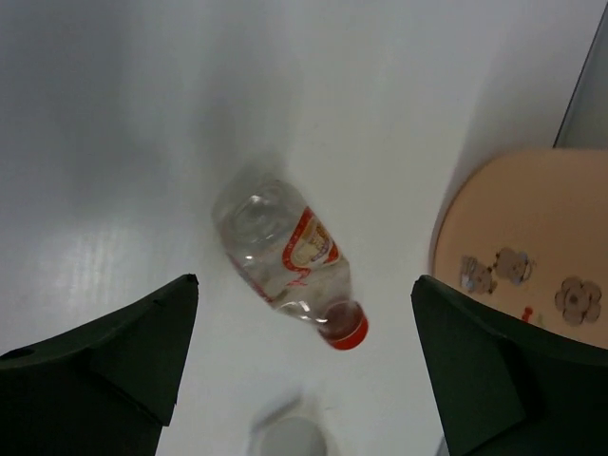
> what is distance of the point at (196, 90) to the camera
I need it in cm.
22.1 centimeters
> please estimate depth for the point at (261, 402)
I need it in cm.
31.4 centimeters
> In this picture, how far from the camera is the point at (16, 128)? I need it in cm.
18.5 centimeters
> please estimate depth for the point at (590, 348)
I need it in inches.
3.2 inches
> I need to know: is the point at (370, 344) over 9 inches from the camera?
yes
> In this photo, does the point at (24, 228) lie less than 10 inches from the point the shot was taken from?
yes
